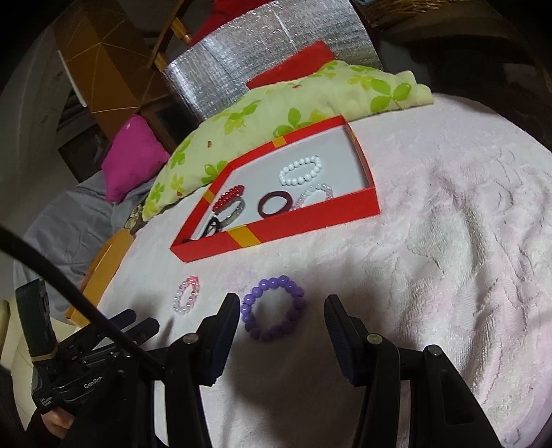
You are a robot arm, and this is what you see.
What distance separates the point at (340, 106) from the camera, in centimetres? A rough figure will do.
Approx. 36 cm.

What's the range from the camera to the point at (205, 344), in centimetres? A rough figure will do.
Approx. 8 cm.

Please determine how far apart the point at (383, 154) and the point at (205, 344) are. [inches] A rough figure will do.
Approx. 11 in.

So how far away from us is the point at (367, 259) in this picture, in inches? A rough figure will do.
Approx. 6 in.

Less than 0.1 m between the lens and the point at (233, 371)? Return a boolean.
False

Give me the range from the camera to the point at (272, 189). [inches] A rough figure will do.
Approx. 12 in.

